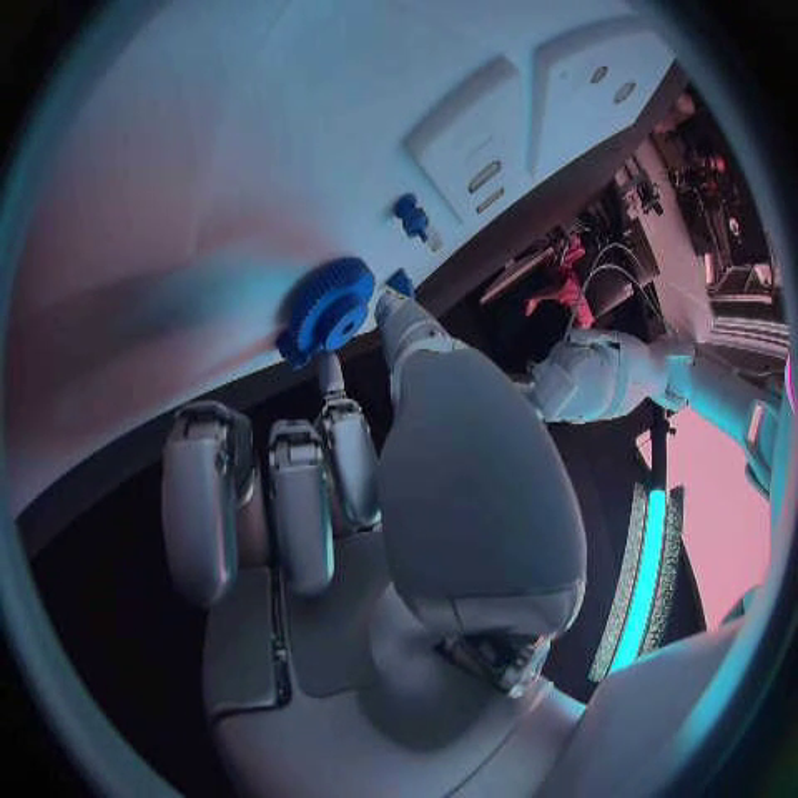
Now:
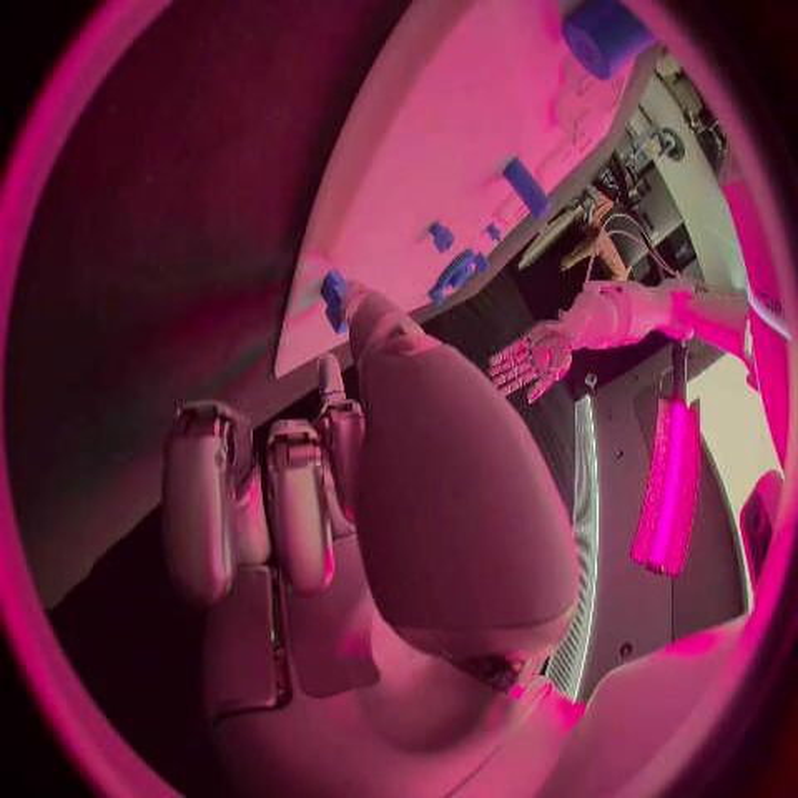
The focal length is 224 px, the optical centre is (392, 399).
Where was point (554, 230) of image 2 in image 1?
[520, 269]
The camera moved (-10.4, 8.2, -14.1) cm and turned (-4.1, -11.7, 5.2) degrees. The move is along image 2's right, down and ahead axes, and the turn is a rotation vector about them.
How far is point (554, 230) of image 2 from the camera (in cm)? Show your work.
In image 1: (520, 269)
Lens distortion: too large to triangulate
Depth ~ 111.7 cm
